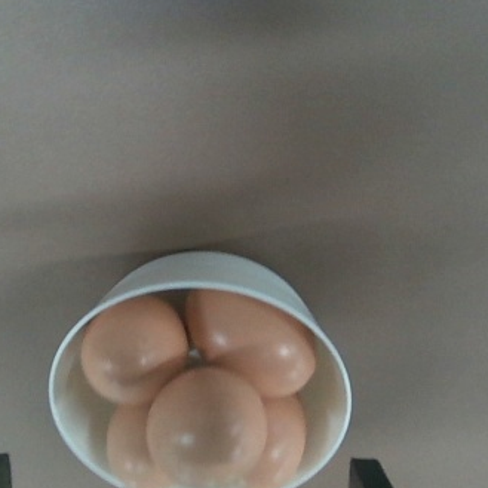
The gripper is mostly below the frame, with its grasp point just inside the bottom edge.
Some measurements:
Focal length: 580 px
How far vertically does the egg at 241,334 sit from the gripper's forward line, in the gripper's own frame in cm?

Moving 2.7 cm up aligns it.

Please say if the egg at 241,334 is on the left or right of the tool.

From what I can see, right.

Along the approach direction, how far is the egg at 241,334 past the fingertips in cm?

5.6 cm or so.

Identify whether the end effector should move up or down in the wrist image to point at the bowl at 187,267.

Up, in its own frame.

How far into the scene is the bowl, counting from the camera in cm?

22.6 cm from the camera.

